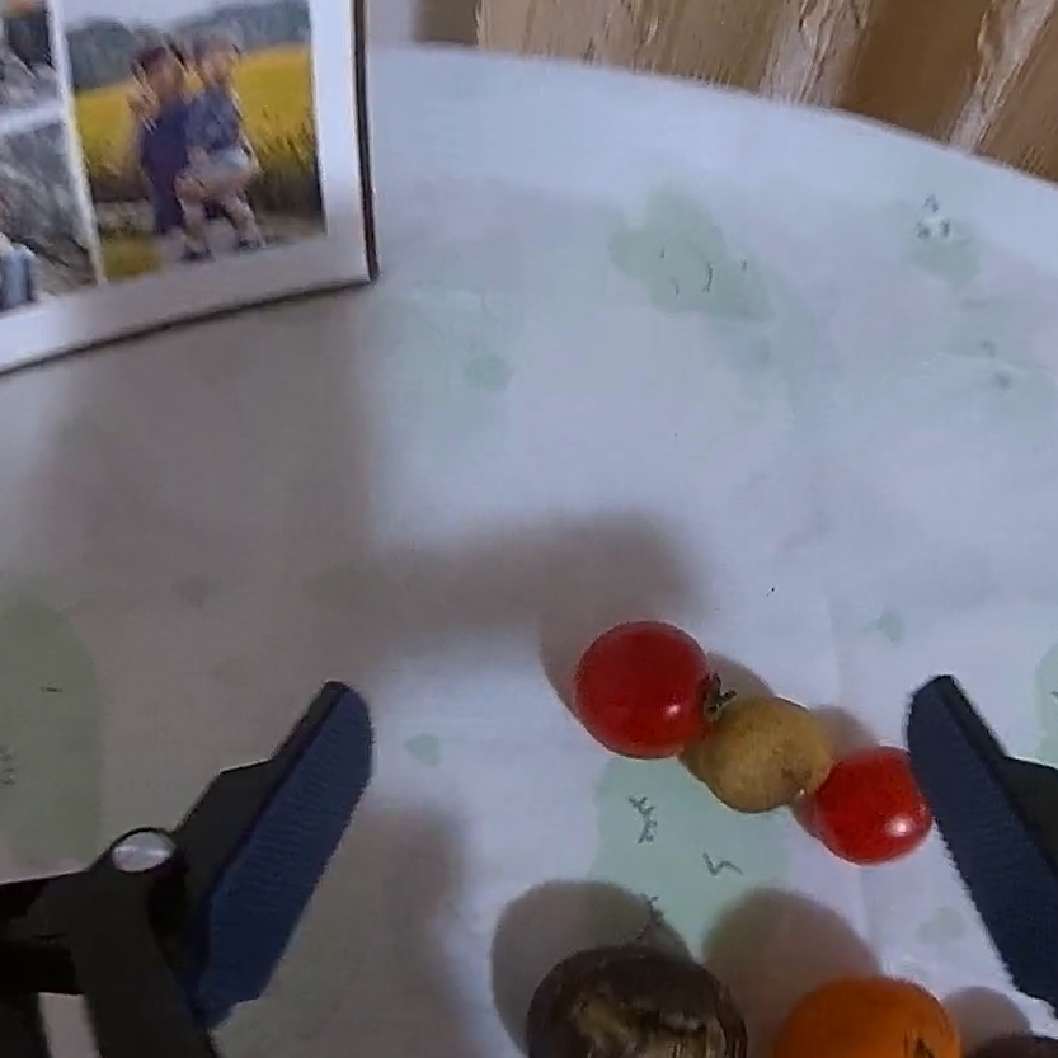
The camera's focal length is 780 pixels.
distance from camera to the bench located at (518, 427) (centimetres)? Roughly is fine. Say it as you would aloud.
twenty-one centimetres
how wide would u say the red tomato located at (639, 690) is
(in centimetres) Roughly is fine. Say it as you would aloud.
three centimetres
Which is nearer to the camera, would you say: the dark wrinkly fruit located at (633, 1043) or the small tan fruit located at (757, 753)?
the dark wrinkly fruit
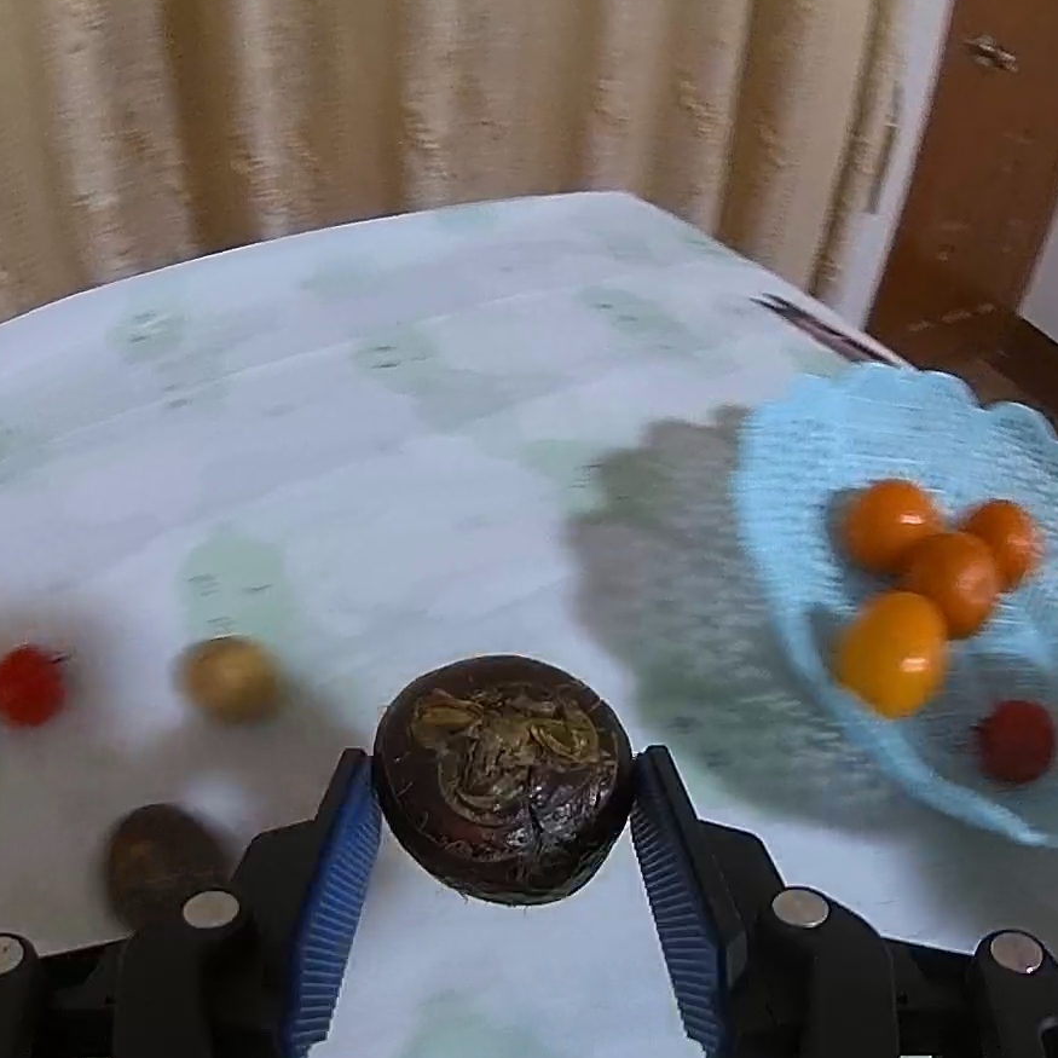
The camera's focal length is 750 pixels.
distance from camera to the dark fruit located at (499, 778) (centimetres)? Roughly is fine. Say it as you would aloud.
eleven centimetres
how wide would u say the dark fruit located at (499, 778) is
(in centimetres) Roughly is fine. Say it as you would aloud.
four centimetres
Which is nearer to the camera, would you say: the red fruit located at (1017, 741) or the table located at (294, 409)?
the red fruit
